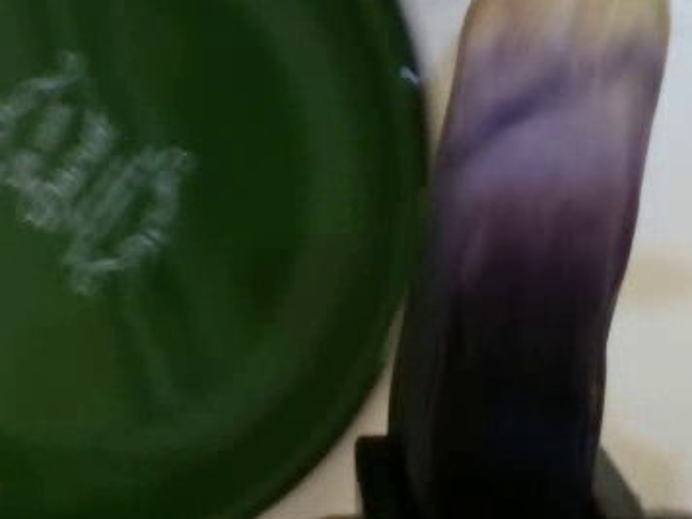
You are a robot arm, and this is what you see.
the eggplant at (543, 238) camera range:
15.0 cm
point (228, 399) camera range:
33.8 cm
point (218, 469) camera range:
33.2 cm
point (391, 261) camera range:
31.0 cm
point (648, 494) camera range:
32.9 cm
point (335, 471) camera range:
34.1 cm
